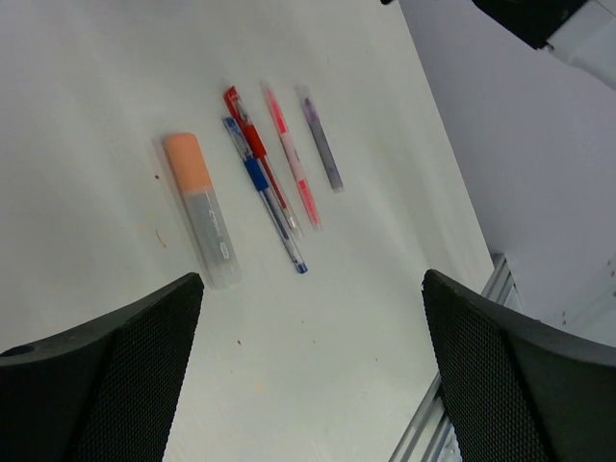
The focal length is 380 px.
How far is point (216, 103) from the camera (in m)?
0.322
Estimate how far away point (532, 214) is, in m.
0.721
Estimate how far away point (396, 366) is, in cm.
43.4
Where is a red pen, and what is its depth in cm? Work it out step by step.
Position in the image: (232, 96)
Edge pixels: (227, 90), (300, 236)
Size in pixels = √((300 - 227)² + (236 - 90)²) = 163 px
True size ≈ 14.7 cm
Depth = focal length × true size / size in pixels = 380 × 14.7 / 163 = 34.3 cm
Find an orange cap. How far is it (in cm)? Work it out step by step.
Position in the image: (183, 148)
Edge pixels: (177, 134), (196, 189)
Size in pixels = √((196 - 177)² + (189 - 134)²) = 58 px
True size ≈ 4.2 cm
Depth = focal length × true size / size in pixels = 380 × 4.2 / 58 = 27.5 cm
